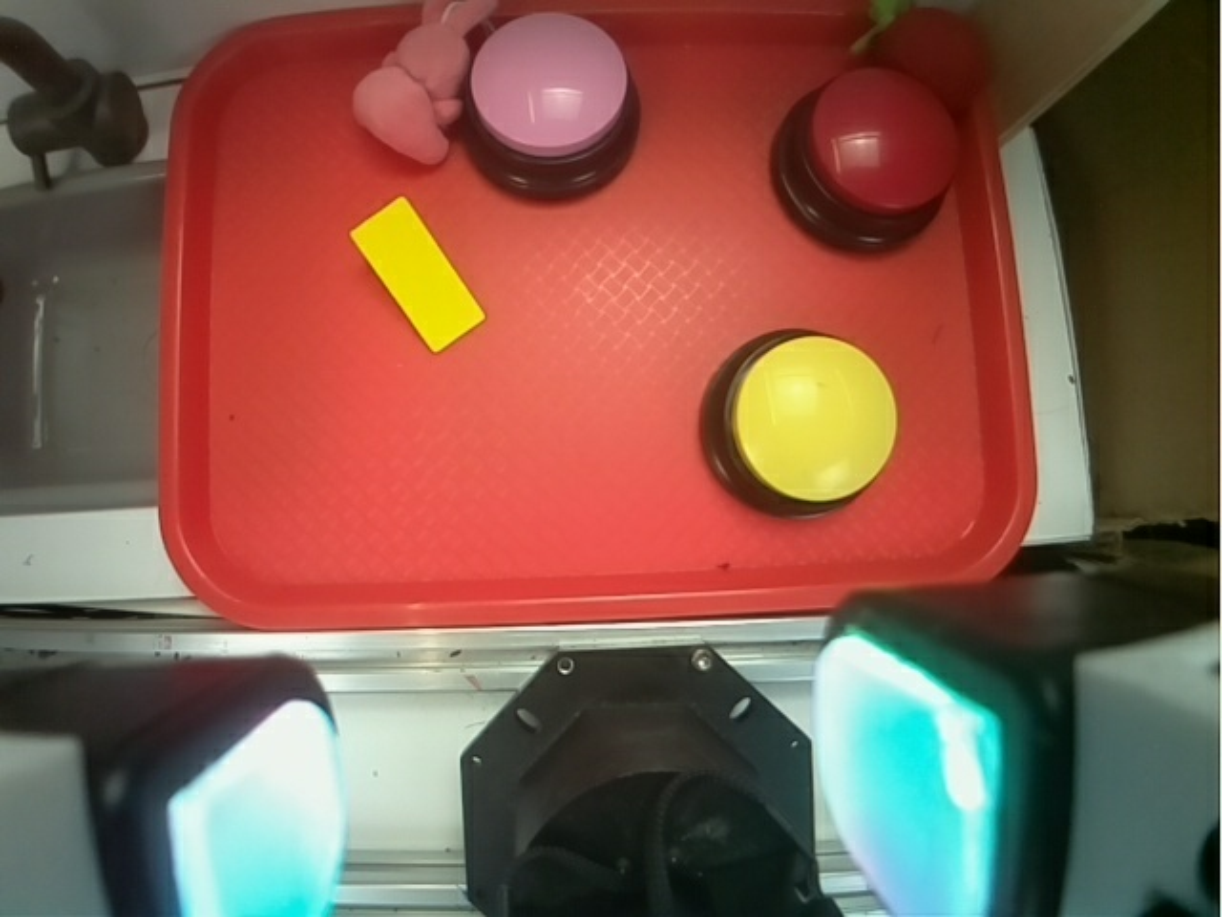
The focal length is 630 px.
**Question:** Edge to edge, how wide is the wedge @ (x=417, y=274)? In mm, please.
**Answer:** Approximately 31 mm.

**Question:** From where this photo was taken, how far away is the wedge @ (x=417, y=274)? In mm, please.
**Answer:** Approximately 284 mm.

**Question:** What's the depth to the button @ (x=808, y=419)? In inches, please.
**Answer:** Approximately 10.3 in.

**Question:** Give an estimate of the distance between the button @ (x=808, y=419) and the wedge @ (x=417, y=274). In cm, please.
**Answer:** Approximately 18.3 cm.

